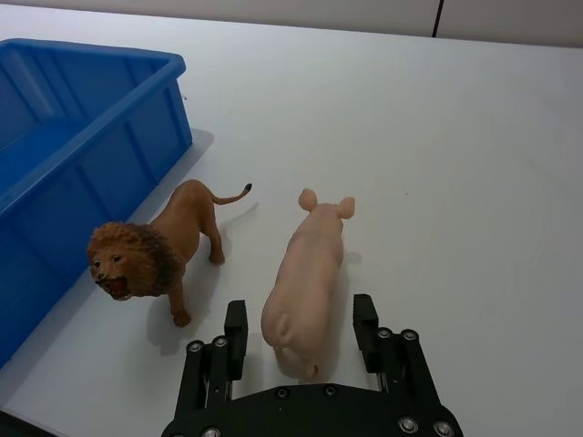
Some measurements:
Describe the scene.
A toy pig and a toy lion stand on a white surface beside a blue plastic bin. A black two-fingered gripper reaches in from the bottom edge, with its open fingers on either side of the pig's rear.
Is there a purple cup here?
No, there is no purple cup in view.
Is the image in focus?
The scene is reasonably sharp, with the main objects clear enough to recognise.
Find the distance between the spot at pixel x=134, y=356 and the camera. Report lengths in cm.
18.6
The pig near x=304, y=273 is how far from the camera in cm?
16.8
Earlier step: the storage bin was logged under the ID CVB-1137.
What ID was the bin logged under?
The bin was logged under the ID CVB-1137.
